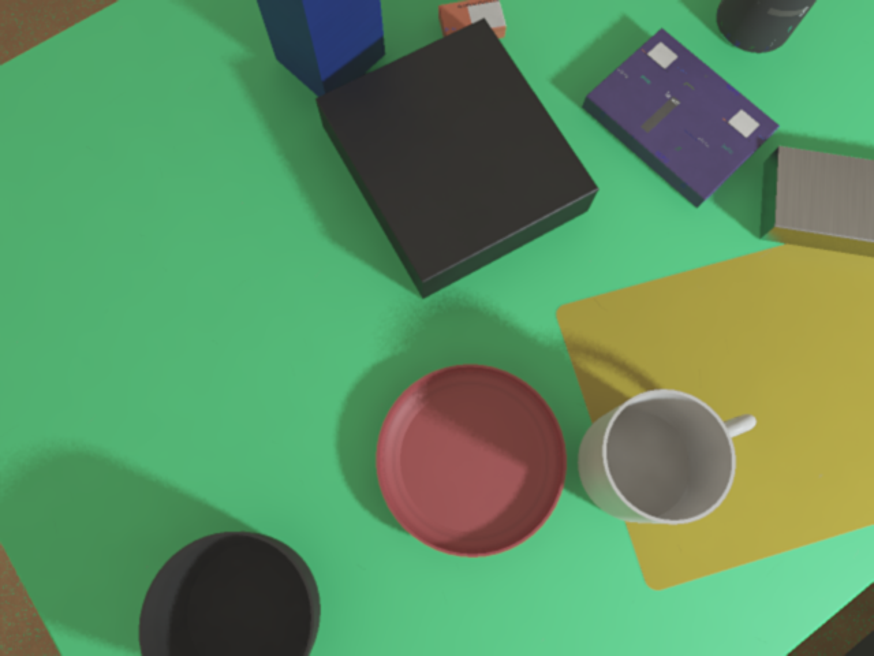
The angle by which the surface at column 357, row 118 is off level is 0 deg.
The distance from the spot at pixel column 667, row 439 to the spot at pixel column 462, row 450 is 15 cm.
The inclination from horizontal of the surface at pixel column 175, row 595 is 81 deg.
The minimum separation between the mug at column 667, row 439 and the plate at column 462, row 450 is 1 cm.
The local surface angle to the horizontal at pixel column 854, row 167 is 0 deg.
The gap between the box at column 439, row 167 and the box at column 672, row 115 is 5 cm.
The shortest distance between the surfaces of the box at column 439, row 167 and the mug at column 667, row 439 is 15 cm.
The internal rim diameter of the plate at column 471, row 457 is 13 cm.
